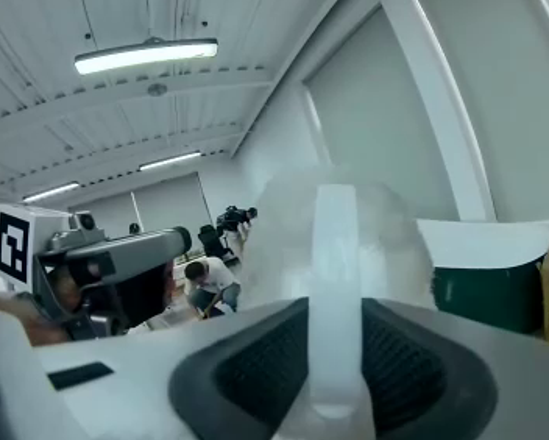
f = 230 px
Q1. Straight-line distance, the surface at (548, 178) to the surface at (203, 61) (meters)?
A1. 3.157 meters

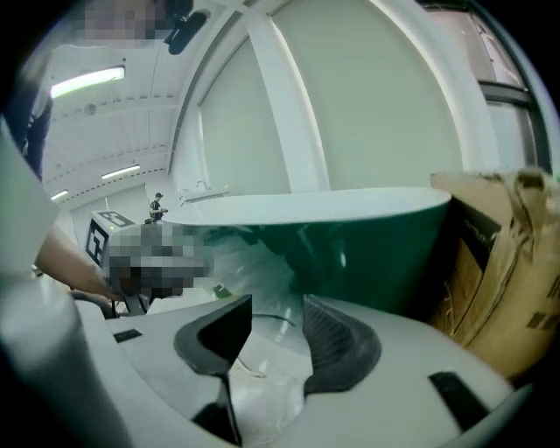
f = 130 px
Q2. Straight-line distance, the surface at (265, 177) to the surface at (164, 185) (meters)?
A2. 4.549 meters

